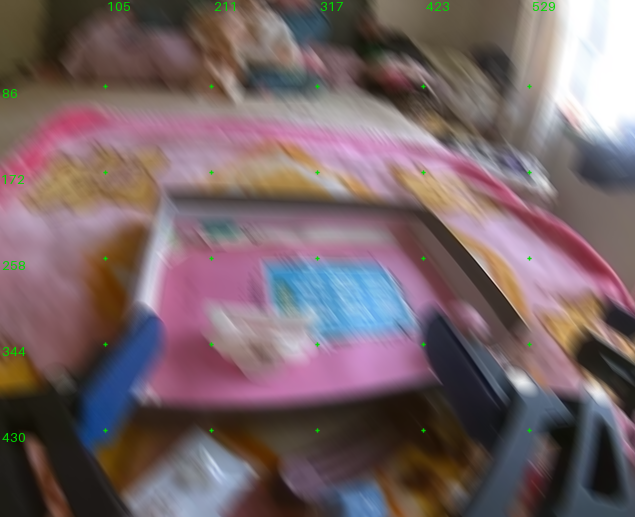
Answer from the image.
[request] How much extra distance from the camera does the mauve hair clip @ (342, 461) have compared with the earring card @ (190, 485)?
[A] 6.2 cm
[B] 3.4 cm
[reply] [B]
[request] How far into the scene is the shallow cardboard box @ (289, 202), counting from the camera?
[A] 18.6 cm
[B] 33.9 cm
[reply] [B]
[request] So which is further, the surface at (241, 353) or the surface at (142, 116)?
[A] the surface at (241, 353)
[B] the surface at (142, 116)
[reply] [B]
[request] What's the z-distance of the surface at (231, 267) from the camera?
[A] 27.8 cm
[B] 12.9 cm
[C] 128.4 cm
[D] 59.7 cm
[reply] [A]
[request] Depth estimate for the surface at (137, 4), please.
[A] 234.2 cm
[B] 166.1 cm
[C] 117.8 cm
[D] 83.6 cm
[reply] [C]
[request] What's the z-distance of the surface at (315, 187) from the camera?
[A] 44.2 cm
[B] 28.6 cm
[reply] [A]
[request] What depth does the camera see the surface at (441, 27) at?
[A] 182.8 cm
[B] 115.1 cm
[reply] [A]
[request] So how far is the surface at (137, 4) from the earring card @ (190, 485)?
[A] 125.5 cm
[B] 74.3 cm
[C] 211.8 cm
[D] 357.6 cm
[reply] [C]
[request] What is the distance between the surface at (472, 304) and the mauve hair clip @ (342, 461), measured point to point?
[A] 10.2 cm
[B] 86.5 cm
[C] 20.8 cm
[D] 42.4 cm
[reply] [C]
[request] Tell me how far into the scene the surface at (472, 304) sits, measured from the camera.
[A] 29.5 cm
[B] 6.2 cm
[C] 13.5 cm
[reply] [A]
